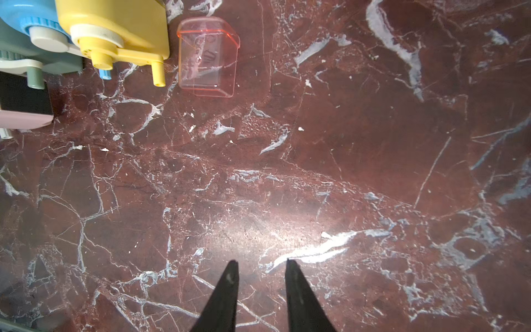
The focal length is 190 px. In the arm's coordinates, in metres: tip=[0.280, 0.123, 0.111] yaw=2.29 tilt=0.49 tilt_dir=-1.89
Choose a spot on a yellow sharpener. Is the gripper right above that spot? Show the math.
Yellow sharpener: at (115, 26)
Where the gripper would land: (288, 211)
Error right in the picture ≈ -0.136 m
Error up in the picture ≈ 0.155 m
Picture right, in the arm's axes = (cos(yaw), sin(yaw)) = (cos(2.29), sin(2.29)) = (-0.659, 0.752)
Picture up, in the arm's axes = (-sin(yaw), cos(yaw)) = (-0.752, -0.659)
Move = error right · picture right + error up · picture up = -0.136 · (-0.659, 0.752) + 0.155 · (-0.752, -0.659) = (-0.027, -0.204) m
Goal = tip + move = (0.280, 0.123) + (-0.027, -0.204) = (0.253, -0.081) m
Length of the move = √((-0.027)² + (-0.204)²) = 0.206 m
Lined up (within 0.02 m)? 0.206 ≥ 0.02, so no
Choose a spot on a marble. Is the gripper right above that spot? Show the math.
Marble: at (345, 172)
Where the gripper would land: (288, 211)
Error right in the picture ≈ 0.053 m
Error up in the picture ≈ 0.040 m
Picture right, in the arm's axes = (cos(yaw), sin(yaw)) = (cos(2.29), sin(2.29)) = (-0.659, 0.752)
Picture up, in the arm's axes = (-sin(yaw), cos(yaw)) = (-0.752, -0.659)
Move = error right · picture right + error up · picture up = 0.053 · (-0.659, 0.752) + 0.040 · (-0.752, -0.659) = (-0.065, 0.013) m
Goal = tip + move = (0.280, 0.123) + (-0.065, 0.013) = (0.215, 0.136) m
Length of the move = √((-0.065)² + 0.013²) = 0.066 m
Lined up (within 0.02 m)? 0.066 ≥ 0.02, so no
